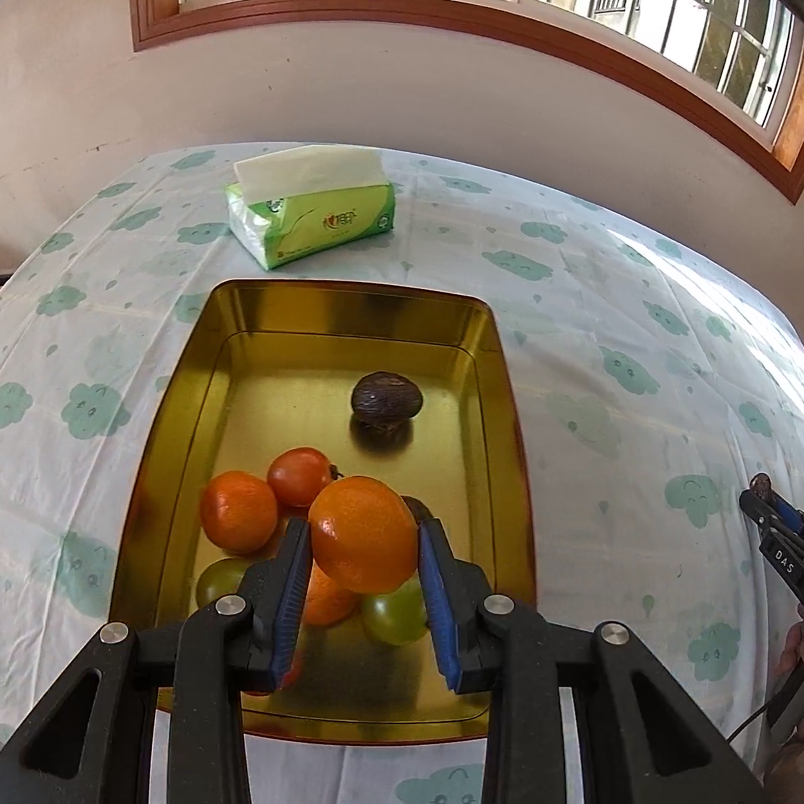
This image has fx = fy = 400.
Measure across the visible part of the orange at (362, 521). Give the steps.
True span ≈ 3.6 cm
Endpoints: (354, 476), (375, 594)
Span in pixels = √((375 - 354)² + (594 - 476)²) = 120 px
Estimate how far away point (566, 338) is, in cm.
29.1
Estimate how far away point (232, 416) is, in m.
0.23
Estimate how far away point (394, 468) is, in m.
0.22
